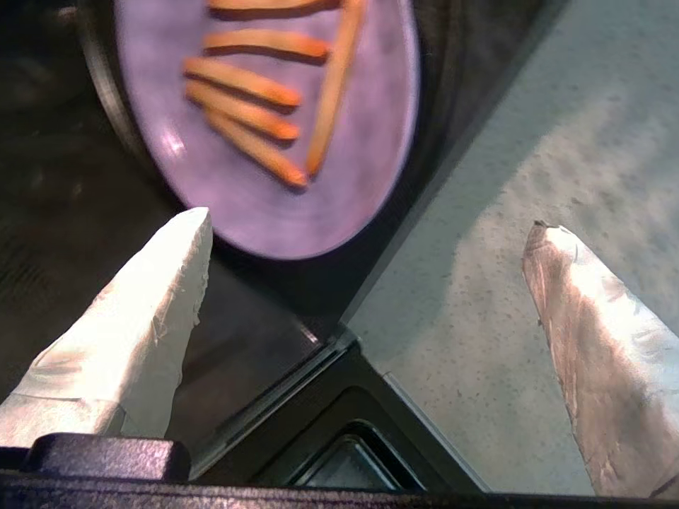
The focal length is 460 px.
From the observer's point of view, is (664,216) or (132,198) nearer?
(664,216)

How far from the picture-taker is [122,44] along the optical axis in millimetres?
270

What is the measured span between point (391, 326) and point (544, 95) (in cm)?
19.6

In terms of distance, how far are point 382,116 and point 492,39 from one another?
55mm

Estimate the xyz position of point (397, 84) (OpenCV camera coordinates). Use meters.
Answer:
(0.026, -0.076, 0.203)

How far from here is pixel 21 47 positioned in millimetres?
355

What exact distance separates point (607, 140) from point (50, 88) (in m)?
0.406

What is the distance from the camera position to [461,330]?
322 millimetres

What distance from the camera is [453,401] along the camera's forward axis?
1.144 ft

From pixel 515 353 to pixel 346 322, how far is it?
12.0 centimetres

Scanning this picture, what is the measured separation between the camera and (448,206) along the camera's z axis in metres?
0.292

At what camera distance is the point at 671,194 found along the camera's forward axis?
0.220 meters

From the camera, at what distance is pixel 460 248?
0.299 m

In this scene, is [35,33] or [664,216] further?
[35,33]

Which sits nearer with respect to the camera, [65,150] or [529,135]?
[529,135]

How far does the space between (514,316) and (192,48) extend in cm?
25.9

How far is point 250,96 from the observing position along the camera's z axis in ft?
0.843

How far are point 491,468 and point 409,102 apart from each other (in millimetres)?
290

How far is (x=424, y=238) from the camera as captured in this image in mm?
312

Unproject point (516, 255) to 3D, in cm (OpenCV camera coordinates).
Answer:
(10.6, 0.1, 27.8)

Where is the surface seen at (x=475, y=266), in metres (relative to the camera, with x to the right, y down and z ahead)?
(0.087, 0.008, 0.297)
